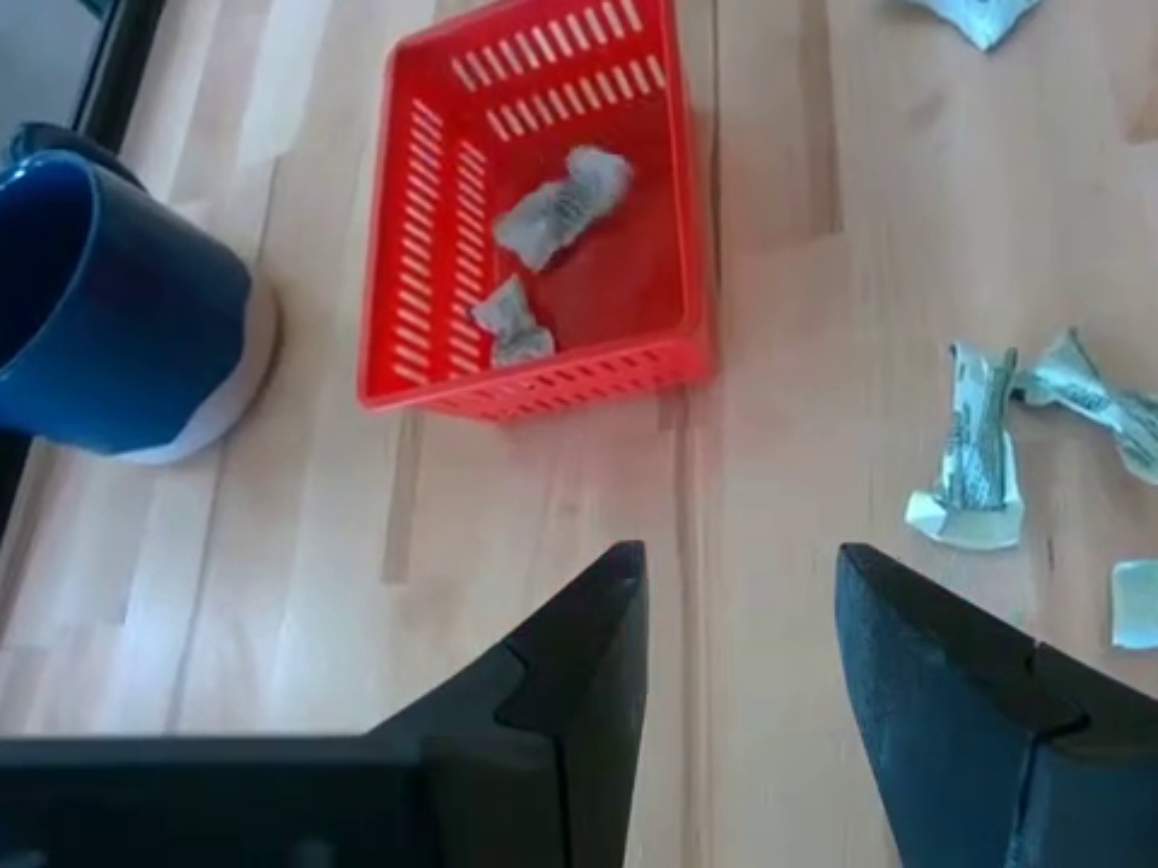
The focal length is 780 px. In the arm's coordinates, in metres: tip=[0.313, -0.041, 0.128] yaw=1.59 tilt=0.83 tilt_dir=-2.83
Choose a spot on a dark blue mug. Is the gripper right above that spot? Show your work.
Dark blue mug: pixel (95, 321)
Spot straight below the gripper: (848, 687)
Offset right in the picture ≈ -0.238 m
Offset up in the picture ≈ 0.124 m
Picture right, in the arm's axes = (cos(yaw), sin(yaw)) = (cos(1.59), sin(1.59)) = (-0.019, 1.000)
Picture up, in the arm's axes = (-sin(yaw), cos(yaw)) = (-1.000, -0.019)
Move = offset right · picture right + offset up · picture up = -0.238 · (-0.019, 1.000) + 0.124 · (-1.000, -0.019) = (-0.119, -0.240) m
Target = tip + move = (0.313, -0.041) + (-0.119, -0.240) = (0.194, -0.281) m
Distance to move = √((-0.119)² + (-0.240)²) = 0.268 m
Lined up (within 0.02 m)? 0.268 ≥ 0.02, so no
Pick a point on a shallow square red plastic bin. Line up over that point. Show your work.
Shallow square red plastic bin: pixel (539, 75)
Spot straight below the gripper: (848, 687)
Offset right in the picture ≈ -0.090 m
Offset up in the picture ≈ 0.224 m
Picture right, in the arm's axes = (cos(yaw), sin(yaw)) = (cos(1.59), sin(1.59)) = (-0.019, 1.000)
Picture up, in the arm's axes = (-sin(yaw), cos(yaw)) = (-1.000, -0.019)
Move = offset right · picture right + offset up · picture up = -0.090 · (-0.019, 1.000) + 0.224 · (-1.000, -0.019) = (-0.222, -0.094) m
Target = tip + move = (0.313, -0.041) + (-0.222, -0.094) = (0.091, -0.135) m
Distance to move = √((-0.222)² + (-0.094)²) = 0.241 m
Lined up before the move (within 0.02 m)? 0.241 ≥ 0.02, so no
